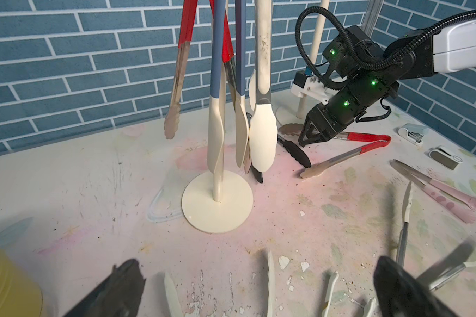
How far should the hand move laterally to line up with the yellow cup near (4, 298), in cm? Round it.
25 centimeters to the left
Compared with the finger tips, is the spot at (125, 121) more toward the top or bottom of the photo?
Top
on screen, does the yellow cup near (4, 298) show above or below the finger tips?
Below
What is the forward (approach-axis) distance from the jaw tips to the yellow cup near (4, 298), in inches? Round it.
About 3 inches
